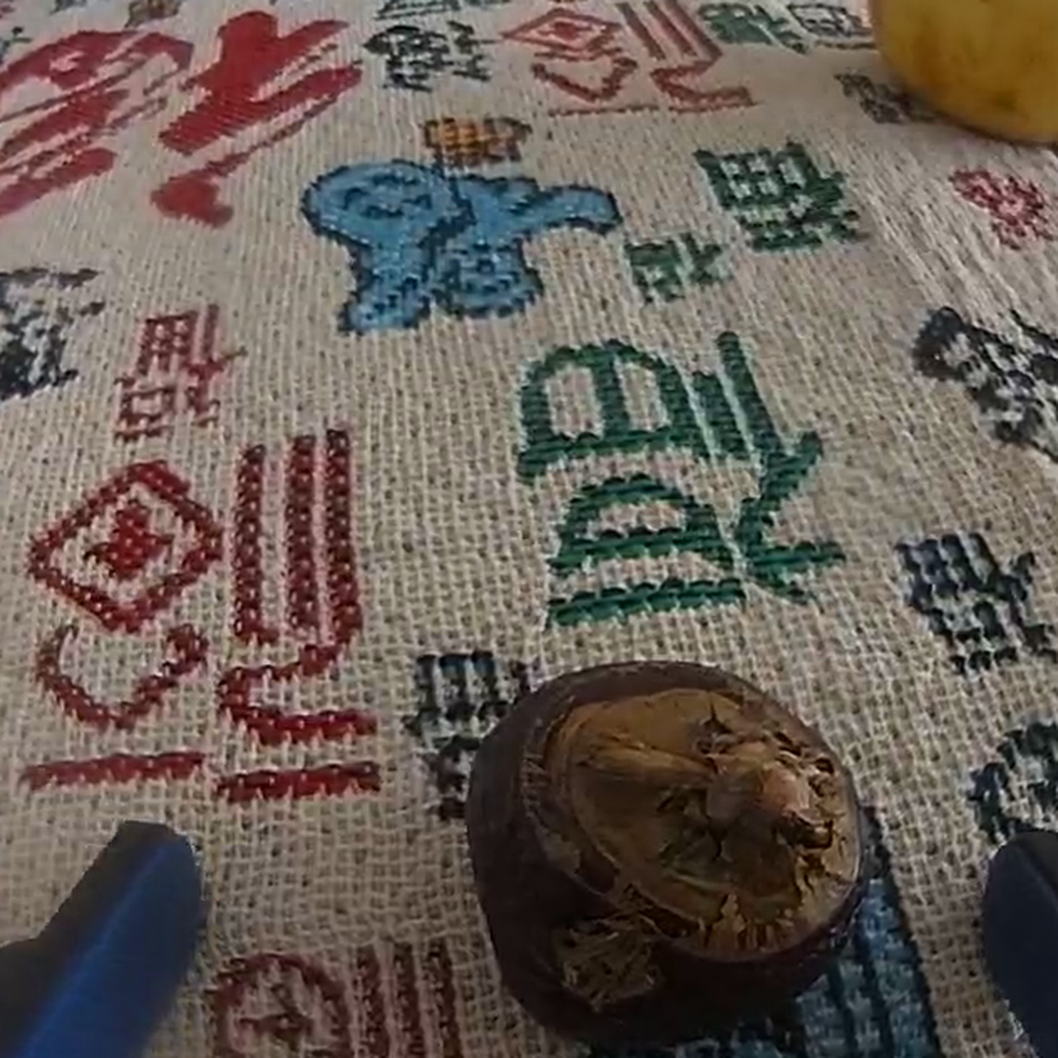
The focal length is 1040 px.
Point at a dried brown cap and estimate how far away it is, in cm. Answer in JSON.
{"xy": [667, 844], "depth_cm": 9.2}
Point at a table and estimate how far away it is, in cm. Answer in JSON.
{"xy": [931, 389], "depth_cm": 16.2}
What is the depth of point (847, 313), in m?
0.172
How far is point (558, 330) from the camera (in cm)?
17.0
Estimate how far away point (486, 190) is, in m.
0.197
